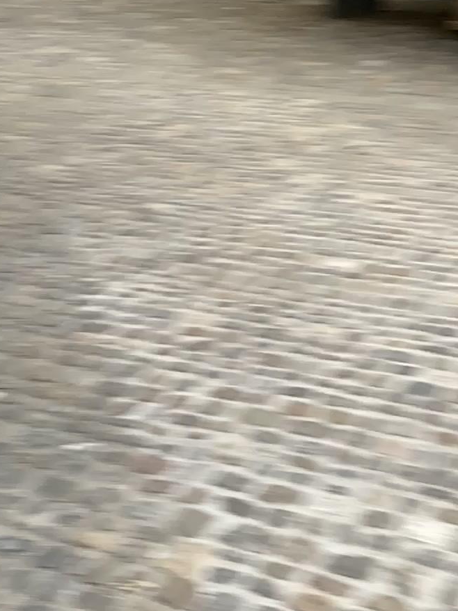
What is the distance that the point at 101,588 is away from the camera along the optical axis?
93.2 inches

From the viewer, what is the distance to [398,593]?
7.71ft

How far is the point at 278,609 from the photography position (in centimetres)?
230

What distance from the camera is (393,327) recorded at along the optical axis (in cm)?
356

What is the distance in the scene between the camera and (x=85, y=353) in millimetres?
3438

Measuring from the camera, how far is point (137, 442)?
2.94 metres

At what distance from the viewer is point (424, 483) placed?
2733mm

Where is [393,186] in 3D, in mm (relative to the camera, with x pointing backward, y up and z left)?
(-4867, 512, -706)

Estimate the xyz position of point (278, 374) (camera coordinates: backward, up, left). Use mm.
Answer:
(-3272, -202, -144)

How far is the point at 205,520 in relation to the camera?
2598 millimetres

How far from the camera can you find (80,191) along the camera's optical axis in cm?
484
